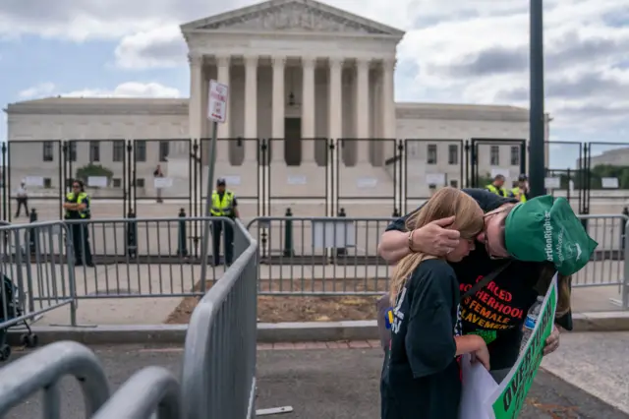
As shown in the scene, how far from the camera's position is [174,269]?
432 inches

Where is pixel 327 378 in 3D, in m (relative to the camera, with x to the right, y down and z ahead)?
(0.12, 1.56, 5.03)

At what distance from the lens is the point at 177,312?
7305mm

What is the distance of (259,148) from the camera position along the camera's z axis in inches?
634

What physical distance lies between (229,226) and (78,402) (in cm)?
813

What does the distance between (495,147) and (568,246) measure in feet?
48.5

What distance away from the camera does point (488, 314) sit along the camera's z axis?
224 centimetres

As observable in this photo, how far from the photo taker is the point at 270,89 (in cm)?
5206

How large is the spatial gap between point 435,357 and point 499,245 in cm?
49

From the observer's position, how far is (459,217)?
207 centimetres

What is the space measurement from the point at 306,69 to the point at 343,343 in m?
44.2

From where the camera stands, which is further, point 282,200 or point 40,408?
point 282,200

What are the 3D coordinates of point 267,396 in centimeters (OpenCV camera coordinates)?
(-39, 158, 459)

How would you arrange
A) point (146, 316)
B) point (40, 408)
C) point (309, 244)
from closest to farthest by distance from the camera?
point (40, 408), point (146, 316), point (309, 244)

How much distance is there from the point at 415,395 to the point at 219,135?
152 ft

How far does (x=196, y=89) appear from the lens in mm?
47406

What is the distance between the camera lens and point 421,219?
2178mm

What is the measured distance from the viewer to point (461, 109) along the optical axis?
57.0 metres

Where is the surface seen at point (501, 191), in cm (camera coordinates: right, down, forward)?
(426, -41, 1238)

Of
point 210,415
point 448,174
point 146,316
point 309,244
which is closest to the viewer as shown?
point 210,415

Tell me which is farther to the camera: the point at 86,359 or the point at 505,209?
the point at 505,209

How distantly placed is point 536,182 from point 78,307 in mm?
6216

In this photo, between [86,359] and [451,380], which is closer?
[86,359]
